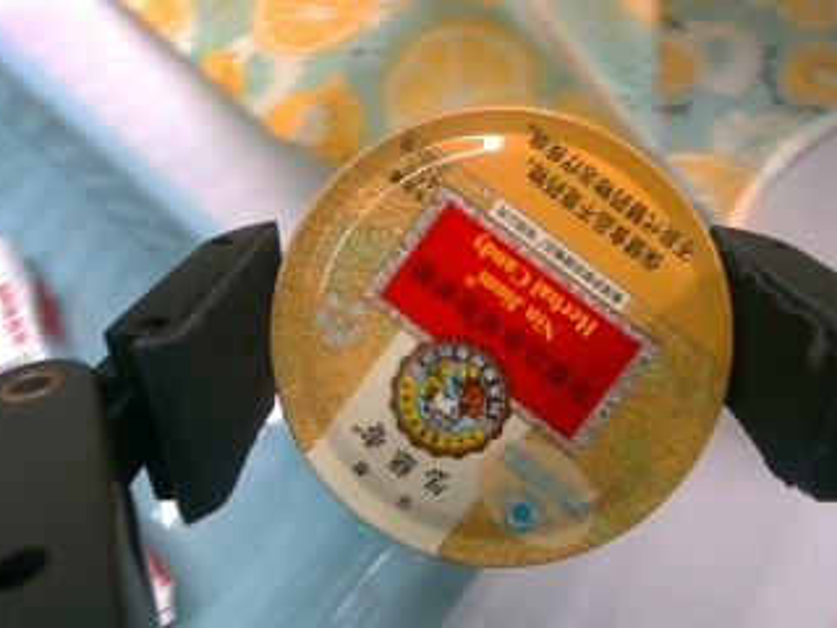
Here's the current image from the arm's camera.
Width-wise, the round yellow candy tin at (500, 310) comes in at 6.4 cm.
